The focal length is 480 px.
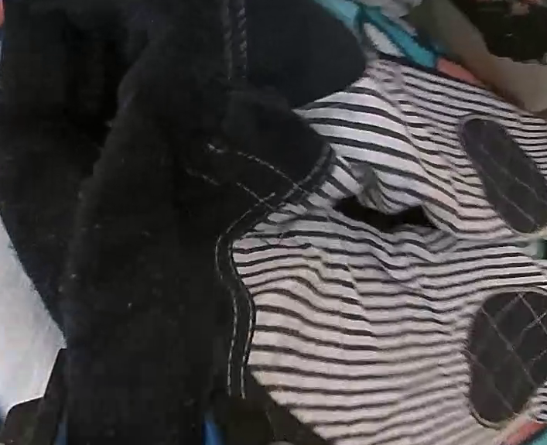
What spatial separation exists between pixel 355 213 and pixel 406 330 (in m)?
0.056

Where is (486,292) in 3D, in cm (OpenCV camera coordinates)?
(11.2, 3.4, 22.6)

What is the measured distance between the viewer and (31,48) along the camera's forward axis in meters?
0.136

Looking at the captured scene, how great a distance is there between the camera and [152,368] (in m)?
0.095

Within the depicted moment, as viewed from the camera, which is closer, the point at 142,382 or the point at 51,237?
the point at 142,382

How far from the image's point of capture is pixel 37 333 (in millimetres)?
139

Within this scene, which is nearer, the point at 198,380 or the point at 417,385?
the point at 198,380

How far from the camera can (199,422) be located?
94 millimetres

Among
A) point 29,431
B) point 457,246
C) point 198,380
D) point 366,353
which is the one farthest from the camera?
point 457,246

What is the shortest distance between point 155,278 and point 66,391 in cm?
3.2

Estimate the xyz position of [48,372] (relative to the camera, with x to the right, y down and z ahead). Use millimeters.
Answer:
(-72, 50, 138)

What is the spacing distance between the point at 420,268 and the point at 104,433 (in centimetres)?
16.4

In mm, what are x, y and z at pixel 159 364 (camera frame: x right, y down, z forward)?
(-23, 30, 96)

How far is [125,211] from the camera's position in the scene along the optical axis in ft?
0.354

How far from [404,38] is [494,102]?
92 mm

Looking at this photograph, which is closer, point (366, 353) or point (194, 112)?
point (194, 112)

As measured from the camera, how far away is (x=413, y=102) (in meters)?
0.271

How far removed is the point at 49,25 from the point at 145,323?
0.109m

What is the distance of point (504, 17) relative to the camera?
0.264m

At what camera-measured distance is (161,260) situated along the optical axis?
10.7 centimetres

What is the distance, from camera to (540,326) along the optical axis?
0.232m

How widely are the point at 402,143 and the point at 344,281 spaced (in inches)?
2.29

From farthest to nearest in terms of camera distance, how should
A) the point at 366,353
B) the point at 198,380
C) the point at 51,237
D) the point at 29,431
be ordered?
the point at 366,353 > the point at 51,237 > the point at 198,380 > the point at 29,431
